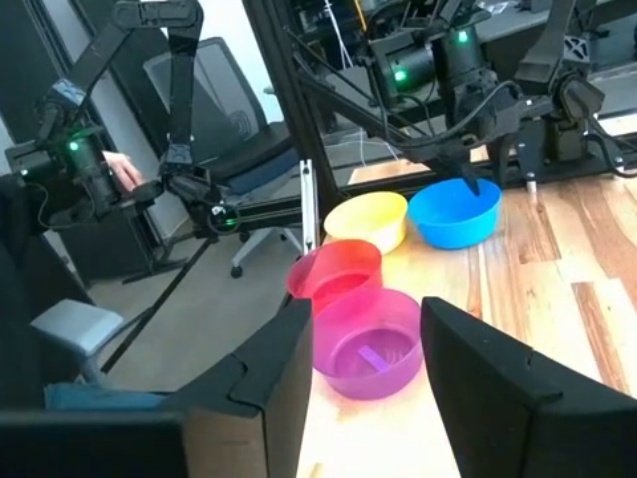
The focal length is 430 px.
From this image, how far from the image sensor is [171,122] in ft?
2.465

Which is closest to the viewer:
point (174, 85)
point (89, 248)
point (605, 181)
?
point (605, 181)

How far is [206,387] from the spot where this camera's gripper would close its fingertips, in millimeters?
55

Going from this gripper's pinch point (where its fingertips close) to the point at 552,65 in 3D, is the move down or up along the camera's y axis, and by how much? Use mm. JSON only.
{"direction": "up", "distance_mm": 233}

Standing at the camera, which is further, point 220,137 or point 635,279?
point 220,137

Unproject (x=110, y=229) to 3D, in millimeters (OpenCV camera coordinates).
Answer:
(-1360, -65, 2863)

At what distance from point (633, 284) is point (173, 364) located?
6.505 feet

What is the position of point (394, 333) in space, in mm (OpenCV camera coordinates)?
(82, 101, 458)

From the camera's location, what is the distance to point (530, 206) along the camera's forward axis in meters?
0.579

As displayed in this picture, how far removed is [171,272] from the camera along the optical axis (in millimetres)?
2882

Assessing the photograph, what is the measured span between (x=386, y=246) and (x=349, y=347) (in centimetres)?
17.6

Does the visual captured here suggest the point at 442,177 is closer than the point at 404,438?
No

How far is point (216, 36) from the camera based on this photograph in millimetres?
2395

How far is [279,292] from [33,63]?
1792 mm

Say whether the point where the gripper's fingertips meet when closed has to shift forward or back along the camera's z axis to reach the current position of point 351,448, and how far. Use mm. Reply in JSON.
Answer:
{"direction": "forward", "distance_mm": 257}

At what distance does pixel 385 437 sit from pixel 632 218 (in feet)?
1.268

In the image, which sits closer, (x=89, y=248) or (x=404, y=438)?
(x=404, y=438)

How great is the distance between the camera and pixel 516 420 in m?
0.062

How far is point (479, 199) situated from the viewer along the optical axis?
1.893 ft

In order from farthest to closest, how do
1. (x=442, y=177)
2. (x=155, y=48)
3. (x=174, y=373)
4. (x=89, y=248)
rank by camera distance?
(x=89, y=248)
(x=155, y=48)
(x=174, y=373)
(x=442, y=177)

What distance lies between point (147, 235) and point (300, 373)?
312.7 centimetres

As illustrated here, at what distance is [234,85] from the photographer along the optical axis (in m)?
2.450

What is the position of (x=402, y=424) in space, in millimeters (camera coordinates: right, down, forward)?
(73, 160, 369)

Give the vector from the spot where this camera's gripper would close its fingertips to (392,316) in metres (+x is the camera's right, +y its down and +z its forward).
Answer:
(0.066, 0.065, 0.354)

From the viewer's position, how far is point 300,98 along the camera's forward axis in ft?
2.116

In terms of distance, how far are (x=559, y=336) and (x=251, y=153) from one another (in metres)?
2.107

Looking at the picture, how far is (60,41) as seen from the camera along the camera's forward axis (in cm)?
230.8
